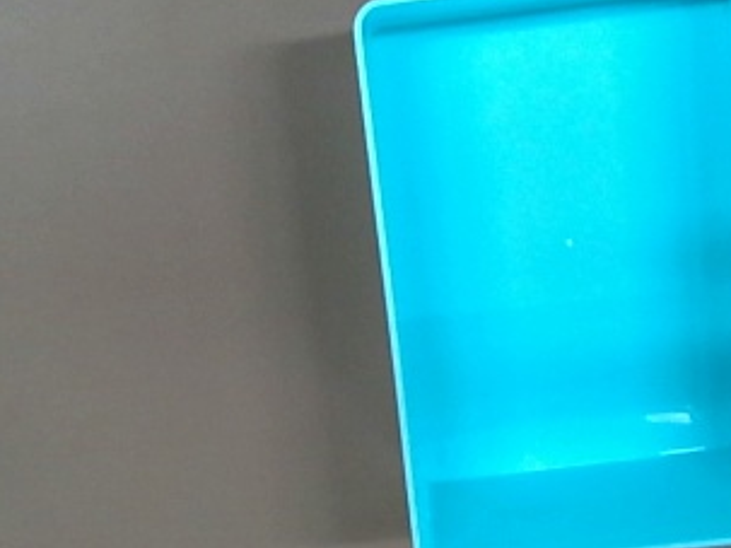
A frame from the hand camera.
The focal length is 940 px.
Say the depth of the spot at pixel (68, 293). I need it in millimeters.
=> 597 millimeters, roughly.
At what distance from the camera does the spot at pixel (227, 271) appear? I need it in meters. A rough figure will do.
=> 0.60 meters, roughly.
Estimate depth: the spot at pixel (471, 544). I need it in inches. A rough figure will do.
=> I'd say 22 inches.
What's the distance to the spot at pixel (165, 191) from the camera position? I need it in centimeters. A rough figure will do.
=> Somewhere near 59 centimeters.
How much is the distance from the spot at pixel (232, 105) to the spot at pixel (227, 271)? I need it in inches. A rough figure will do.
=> About 4 inches apart.
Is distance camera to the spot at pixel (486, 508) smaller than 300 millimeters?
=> no
